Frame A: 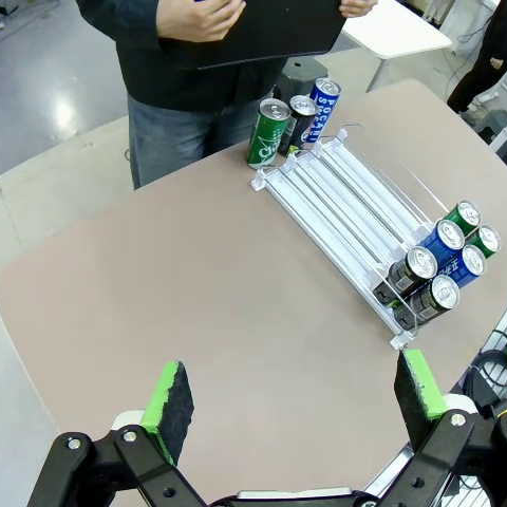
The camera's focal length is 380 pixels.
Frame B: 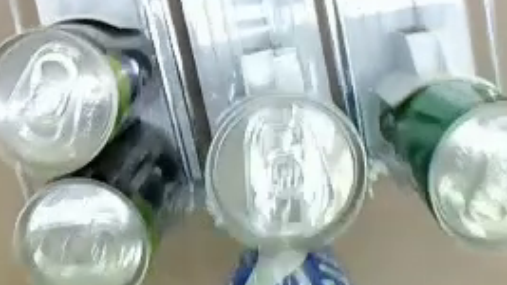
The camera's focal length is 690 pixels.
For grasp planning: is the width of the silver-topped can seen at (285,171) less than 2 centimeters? no
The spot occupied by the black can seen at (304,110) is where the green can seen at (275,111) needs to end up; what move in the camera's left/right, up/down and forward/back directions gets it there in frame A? right by 5.3 centimeters, up by 2.1 centimeters, forward by 4.5 centimeters
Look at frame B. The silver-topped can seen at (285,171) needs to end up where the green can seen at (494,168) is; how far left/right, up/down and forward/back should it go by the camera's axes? right by 7.0 centimeters, up by 0.3 centimeters, forward by 0.4 centimeters
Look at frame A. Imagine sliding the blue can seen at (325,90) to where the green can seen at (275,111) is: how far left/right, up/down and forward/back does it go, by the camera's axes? left by 9.4 centimeters, down by 6.7 centimeters, back by 5.3 centimeters
